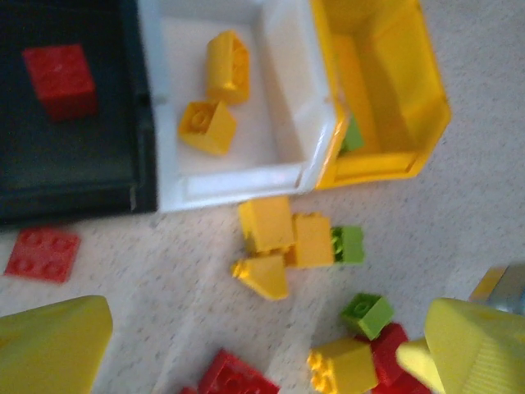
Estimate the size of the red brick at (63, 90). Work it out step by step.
True size ≈ 4.6 cm
Endpoints: (52, 46), (70, 118)
Size in pixels = √((70 − 52)² + (118 − 46)²) = 74 px
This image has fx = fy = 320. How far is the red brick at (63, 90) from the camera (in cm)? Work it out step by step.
Distance from the camera = focal length × true size ÷ size in pixels = 320 × 4.6 ÷ 74 = 19.9 cm
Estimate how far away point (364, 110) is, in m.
0.334
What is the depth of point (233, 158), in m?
0.269
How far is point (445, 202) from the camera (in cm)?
35.9
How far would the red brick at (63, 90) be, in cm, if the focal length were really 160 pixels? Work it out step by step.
Distance from the camera = focal length × true size ÷ size in pixels = 160 × 4.6 ÷ 74 = 9.9 cm
